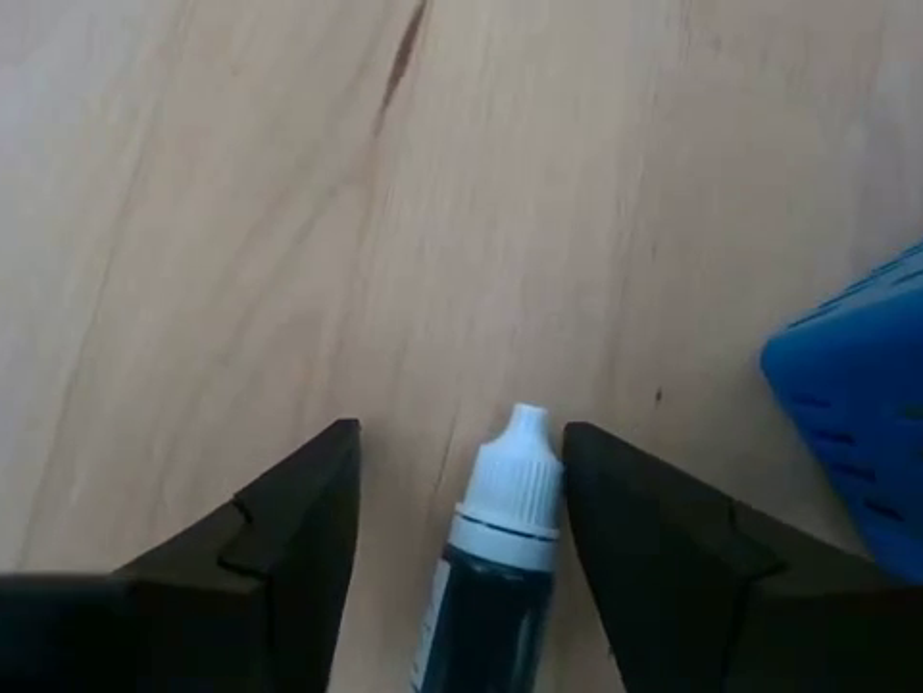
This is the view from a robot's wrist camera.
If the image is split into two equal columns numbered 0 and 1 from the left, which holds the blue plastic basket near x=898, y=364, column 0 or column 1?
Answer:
Column 1.
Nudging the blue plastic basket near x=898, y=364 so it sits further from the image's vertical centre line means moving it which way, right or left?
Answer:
Right.
